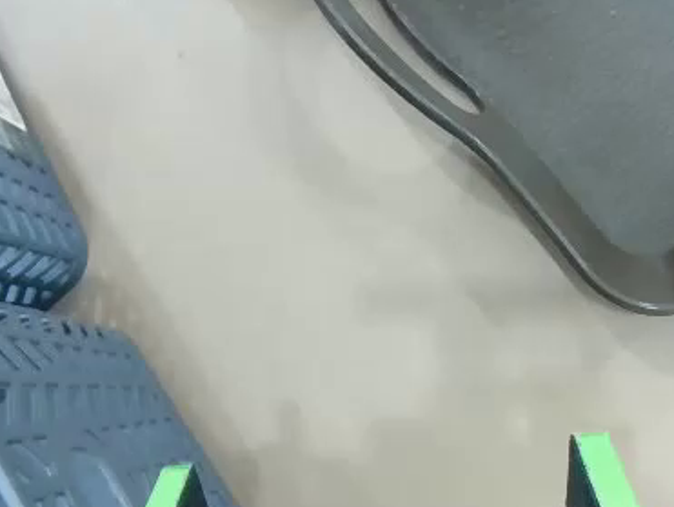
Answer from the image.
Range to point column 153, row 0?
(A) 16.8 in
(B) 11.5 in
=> (B)
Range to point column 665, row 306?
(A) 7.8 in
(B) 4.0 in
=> (A)
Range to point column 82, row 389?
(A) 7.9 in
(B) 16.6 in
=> (A)
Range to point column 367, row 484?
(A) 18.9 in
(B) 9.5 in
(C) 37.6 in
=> (B)
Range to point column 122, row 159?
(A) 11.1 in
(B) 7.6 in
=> (A)
